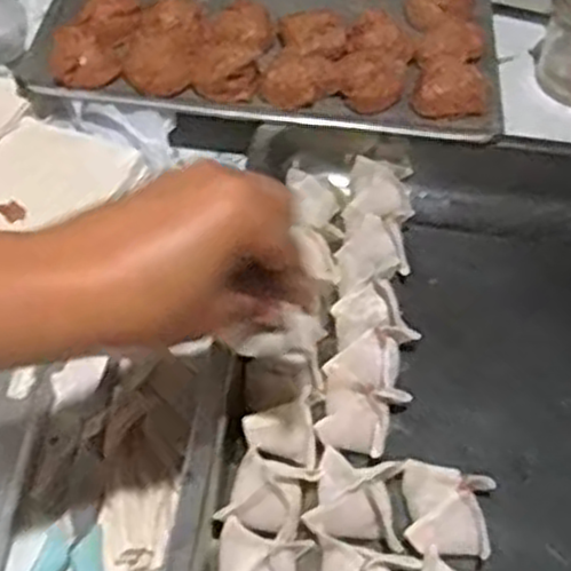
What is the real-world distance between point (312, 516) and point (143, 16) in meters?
0.36

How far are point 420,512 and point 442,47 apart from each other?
0.33m

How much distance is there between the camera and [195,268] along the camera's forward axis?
31.7cm

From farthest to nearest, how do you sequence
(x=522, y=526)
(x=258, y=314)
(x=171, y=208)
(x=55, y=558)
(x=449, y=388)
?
1. (x=449, y=388)
2. (x=522, y=526)
3. (x=55, y=558)
4. (x=258, y=314)
5. (x=171, y=208)

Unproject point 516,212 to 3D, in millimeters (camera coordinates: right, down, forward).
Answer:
(159, -51, 601)

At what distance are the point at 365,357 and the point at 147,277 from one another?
19.8cm

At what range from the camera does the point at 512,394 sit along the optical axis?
0.52 m

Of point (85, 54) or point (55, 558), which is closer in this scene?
point (55, 558)

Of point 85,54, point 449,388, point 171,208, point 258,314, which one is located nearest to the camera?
point 171,208

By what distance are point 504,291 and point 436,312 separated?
2.09 inches

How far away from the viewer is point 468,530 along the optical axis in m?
0.43

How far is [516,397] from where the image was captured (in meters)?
0.52

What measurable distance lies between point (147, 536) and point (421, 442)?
15.5 cm

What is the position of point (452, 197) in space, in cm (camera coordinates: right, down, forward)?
(11.5, -6.1, 59.9)

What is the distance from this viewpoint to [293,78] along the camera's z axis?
570 mm

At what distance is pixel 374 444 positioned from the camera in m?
0.46

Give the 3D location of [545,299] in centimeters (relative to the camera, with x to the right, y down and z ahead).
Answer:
(16.7, 0.9, 56.4)

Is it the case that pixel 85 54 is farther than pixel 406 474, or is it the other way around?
pixel 85 54

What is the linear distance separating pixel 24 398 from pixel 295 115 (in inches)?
9.72

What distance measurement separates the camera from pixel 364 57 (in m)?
0.58

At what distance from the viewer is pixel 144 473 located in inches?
17.55

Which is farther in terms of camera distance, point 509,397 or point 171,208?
point 509,397

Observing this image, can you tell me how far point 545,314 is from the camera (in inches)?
21.92
